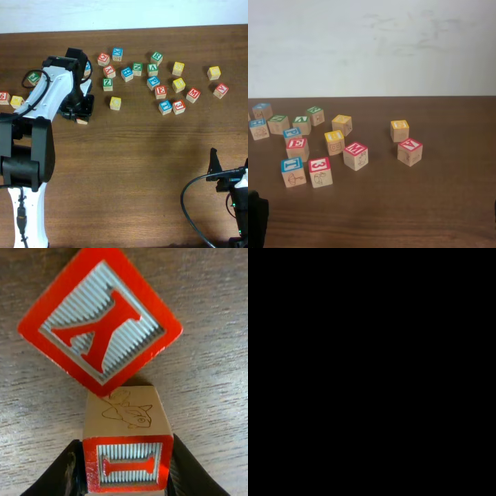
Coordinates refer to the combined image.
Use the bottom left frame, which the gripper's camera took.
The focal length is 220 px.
* **farther from lens, the spot at pixel (7, 452) or the spot at pixel (147, 444):** The spot at pixel (7, 452)
* **closest to lens, the spot at pixel (185, 362) or the spot at pixel (240, 428):** The spot at pixel (185, 362)
* **the spot at pixel (147, 368) depth (from camera):** 96 mm
* **closer: the spot at pixel (165, 364) or the spot at pixel (220, 476):** The spot at pixel (165, 364)
* **Euclidean the spot at pixel (147, 368)–the spot at pixel (147, 444):** 33 mm
